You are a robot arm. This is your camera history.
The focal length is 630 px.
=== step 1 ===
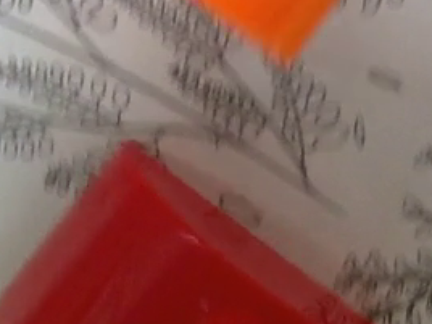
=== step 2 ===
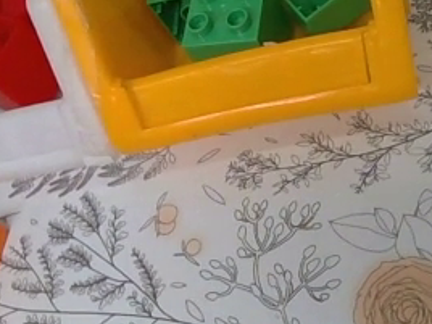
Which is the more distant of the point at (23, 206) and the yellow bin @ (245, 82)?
The point at (23, 206)

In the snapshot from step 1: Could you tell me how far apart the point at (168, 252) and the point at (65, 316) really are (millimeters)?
15mm

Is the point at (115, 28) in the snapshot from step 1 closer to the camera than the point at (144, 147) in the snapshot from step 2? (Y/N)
Y

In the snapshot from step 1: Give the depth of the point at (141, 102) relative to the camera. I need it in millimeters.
86mm

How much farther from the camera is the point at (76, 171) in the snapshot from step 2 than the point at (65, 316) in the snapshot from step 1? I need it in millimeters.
224mm

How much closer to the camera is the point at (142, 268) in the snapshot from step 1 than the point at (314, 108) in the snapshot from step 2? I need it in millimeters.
154mm

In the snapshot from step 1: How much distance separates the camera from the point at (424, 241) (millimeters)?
90mm

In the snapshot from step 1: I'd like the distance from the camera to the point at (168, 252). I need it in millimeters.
70mm

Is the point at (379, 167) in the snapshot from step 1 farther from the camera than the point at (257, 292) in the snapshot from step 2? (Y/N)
N

